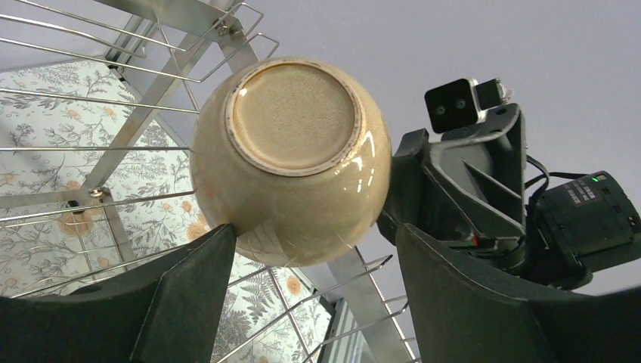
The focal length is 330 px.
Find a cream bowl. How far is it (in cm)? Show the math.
Position in the image: (290, 160)
Edges: (290, 57), (290, 266)
Apparent size = 266 - 57 = 209 px
Real size ~ 9.6 cm
Depth = focal length * real size / apparent size = 330 * 9.6 / 209 = 15.2 cm
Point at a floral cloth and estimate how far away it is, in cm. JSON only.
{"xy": [57, 247], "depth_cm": 41.0}
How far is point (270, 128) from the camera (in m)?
0.140
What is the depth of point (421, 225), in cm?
21.9
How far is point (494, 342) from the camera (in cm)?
6.7
